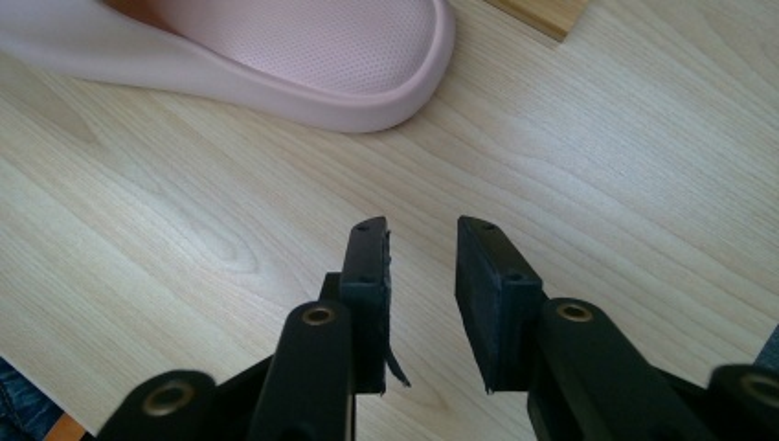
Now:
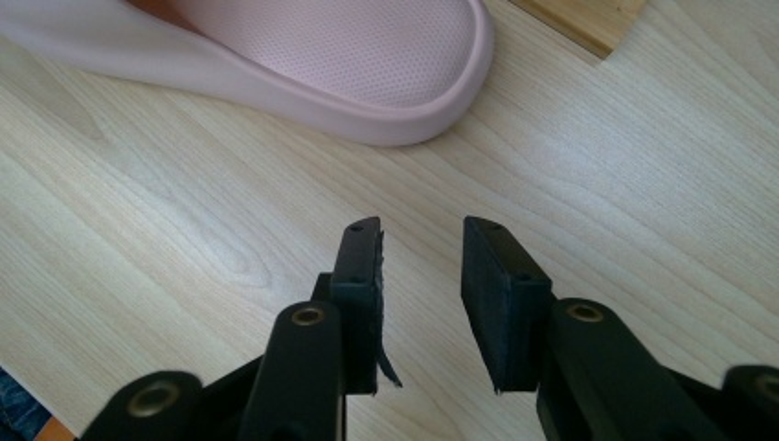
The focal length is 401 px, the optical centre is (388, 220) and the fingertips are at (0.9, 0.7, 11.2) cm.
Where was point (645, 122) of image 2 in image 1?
[603, 98]
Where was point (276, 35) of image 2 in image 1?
[250, 34]
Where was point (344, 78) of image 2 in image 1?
[315, 69]
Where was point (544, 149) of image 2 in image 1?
[509, 128]
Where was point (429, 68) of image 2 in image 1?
[393, 56]
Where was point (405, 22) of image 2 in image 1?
[369, 15]
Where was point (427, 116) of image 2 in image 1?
[395, 101]
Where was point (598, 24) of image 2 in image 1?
[552, 9]
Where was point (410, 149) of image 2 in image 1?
[383, 135]
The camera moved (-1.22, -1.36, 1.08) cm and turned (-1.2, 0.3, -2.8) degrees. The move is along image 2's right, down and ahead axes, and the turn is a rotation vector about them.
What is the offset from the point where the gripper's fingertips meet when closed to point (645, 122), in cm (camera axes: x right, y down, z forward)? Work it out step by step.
Match in image 1: (603, 98)
Lens distortion: small
Corrected for the turn = (603, 98) rotated by (1.2, -0.3, 2.8) degrees = (608, 100)
Parallax in x = 608 − 645 = -37 px
Pixels from centre = 608 − 388 = 220 px
Depth = (focal length × move right − pixels from centre × move ahead) / parallax = (401 × (-1.22) − 220 × 1.08) / (-37) = (-489.22 − 237.6) / (-37) = -726.82 / (-37) = 19.6 cm
Right of the camera = (x − centre x) × depth / focal length = (645 − 388) × 19.6 / 401 = 12.6 cm
Down from the camera = (y − centre y) × depth / focal length = (122 − 220) × 19.6 / 401 = -4.8 cm
Offset = (right, down, depth) − fingertips = (12.6, -4.8, 19.6) − (0.9, 0.7, 11.2) = (11.7, -5.5, 8.4) cm
Would the fingertips close on that exact spot? no
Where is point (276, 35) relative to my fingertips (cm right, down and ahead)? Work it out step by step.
Match in image 1: (250, 34)
Lens distortion: small
Corrected for the turn = (250, 34) rotated by (1.2, -0.3, 2.8) degrees = (256, 17)
Parallax in x = 256 − 276 = -20 px
Pixels from centre = 256 − 388 = -132 px
Depth = (focal length × move right − pixels from centre × move ahead) / parallax = (401 × (-1.22) − (-132) × 1.08) / (-20) = (-489.22 − (-142.56)) / (-20) = -346.66 / (-20) = 17.3 cm
Right of the camera = (x − centre x) × depth / focal length = (276 − 388) × 17.3 / 401 = -4.8 cm
Down from the camera = (y − centre y) × depth / focal length = (35 − 220) × 17.3 / 401 = -8.0 cm
Offset = (right, down, depth) − fingertips = (-4.8, -8.0, 17.3) − (0.9, 0.7, 11.2) = (-5.7, -8.7, 6.1) cm
Would the fingertips close on that exact spot? no
